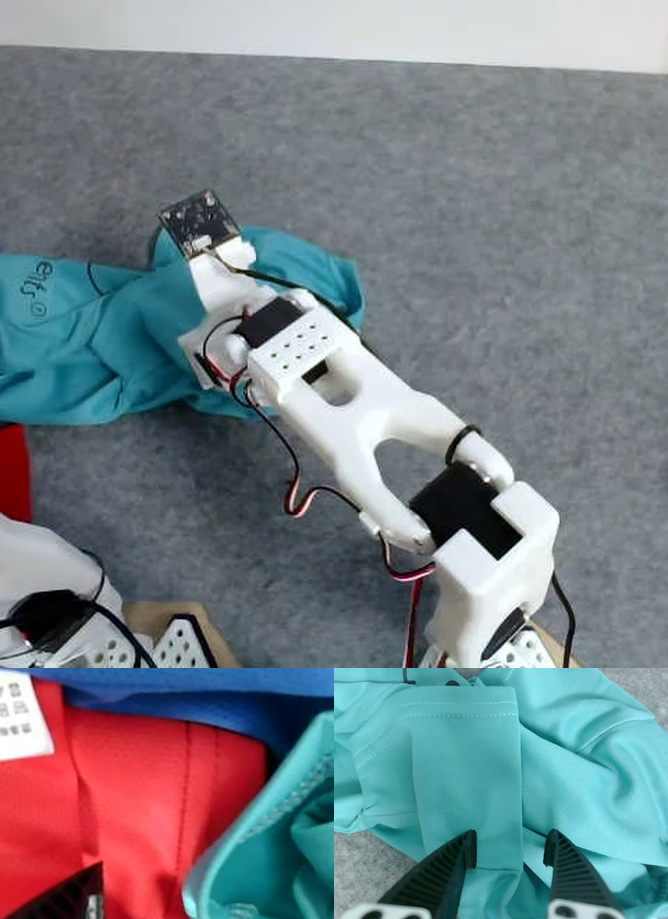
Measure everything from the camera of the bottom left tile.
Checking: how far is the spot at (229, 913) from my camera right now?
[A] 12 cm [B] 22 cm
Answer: A
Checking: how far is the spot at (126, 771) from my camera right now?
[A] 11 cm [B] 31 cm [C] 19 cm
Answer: A
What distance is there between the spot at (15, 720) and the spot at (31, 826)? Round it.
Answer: 3 cm
